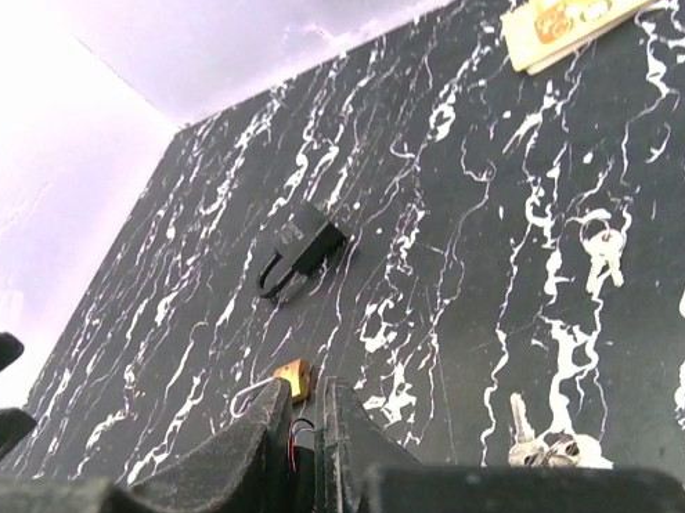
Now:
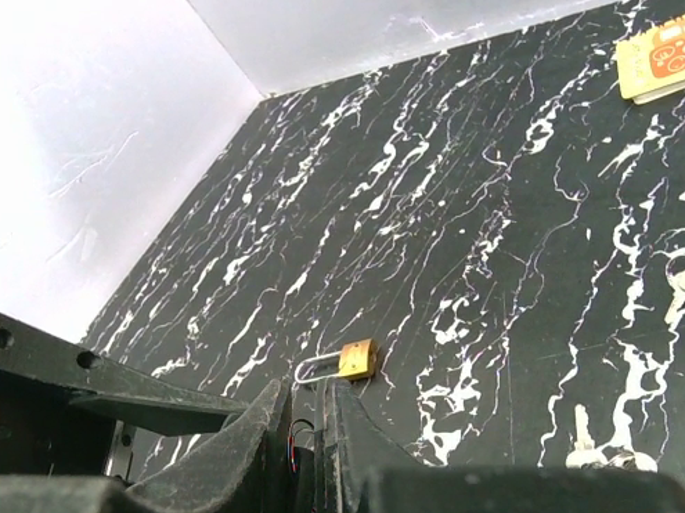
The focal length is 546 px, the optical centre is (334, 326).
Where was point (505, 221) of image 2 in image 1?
[420, 214]
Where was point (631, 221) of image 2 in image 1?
[541, 192]
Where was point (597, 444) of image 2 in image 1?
[537, 433]
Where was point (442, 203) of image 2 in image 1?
[357, 206]
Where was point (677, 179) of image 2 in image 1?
[578, 142]
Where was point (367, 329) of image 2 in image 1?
[297, 349]
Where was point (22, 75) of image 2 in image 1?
out of view
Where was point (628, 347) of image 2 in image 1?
[555, 324]
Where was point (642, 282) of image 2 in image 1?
[560, 253]
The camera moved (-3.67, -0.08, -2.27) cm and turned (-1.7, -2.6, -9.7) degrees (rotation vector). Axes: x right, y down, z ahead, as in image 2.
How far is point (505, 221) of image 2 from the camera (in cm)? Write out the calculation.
In image 1: (420, 214)
Lens distortion: small
Without the rotation = (420, 214) rotated by (1.7, 2.6, 9.7) degrees = (465, 214)
Parallax in x = 465 - 505 = -40 px
Pixels from centre = 465 - 334 = 131 px
Depth = (focal length * move right - pixels from centre * move ahead) / parallax = (546 * (-3.67) - 131 * (-2.27)) / (-40) = (-2003.82 - (-297.37)) / (-40) = -1706.45 / (-40) = 42.7 cm
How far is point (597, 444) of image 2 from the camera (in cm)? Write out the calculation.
In image 1: (537, 433)
Lens distortion: small
Without the rotation = (537, 433) rotated by (1.7, 2.6, 9.7) degrees = (544, 453)
Parallax in x = 544 - 597 = -53 px
Pixels from centre = 544 - 334 = 210 px
Depth = (focal length * move right - pixels from centre * move ahead) / parallax = (546 * (-3.67) - 210 * (-2.27)) / (-53) = (-2003.82 - (-476.7)) / (-53) = -1527.12 / (-53) = 28.8 cm
